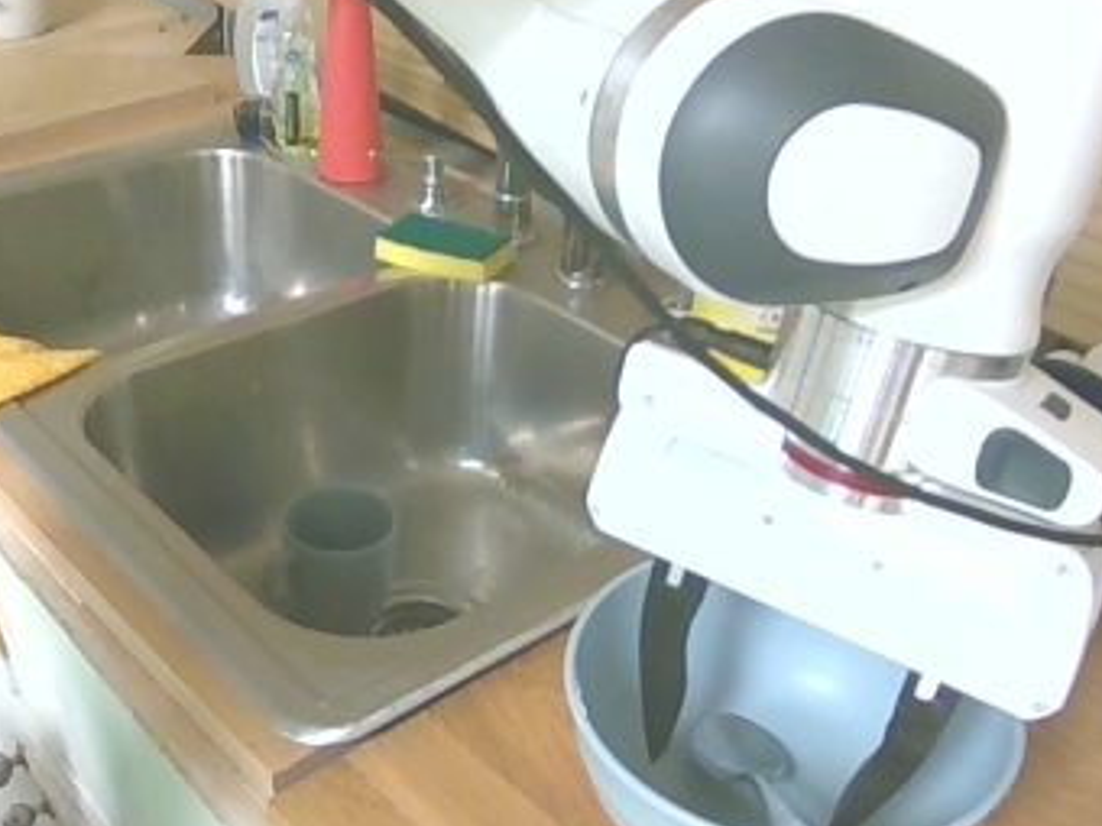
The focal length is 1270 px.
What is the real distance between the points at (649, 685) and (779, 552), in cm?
9.3
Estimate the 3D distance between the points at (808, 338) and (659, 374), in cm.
7.6
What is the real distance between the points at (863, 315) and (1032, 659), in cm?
13.6
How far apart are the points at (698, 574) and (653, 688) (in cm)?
5.9
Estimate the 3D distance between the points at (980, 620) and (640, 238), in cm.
19.1
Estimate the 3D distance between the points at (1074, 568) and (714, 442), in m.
0.135
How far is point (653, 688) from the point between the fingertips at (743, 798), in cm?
6.2
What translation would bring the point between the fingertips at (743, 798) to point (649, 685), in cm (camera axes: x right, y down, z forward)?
-4.1, -4.9, 0.0
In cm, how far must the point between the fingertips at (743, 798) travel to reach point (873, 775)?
6.7
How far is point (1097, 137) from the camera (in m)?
0.395
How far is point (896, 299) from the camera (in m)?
0.414
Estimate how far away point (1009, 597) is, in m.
0.449
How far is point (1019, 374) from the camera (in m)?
0.434
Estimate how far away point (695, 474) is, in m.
0.506
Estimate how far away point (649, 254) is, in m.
0.392
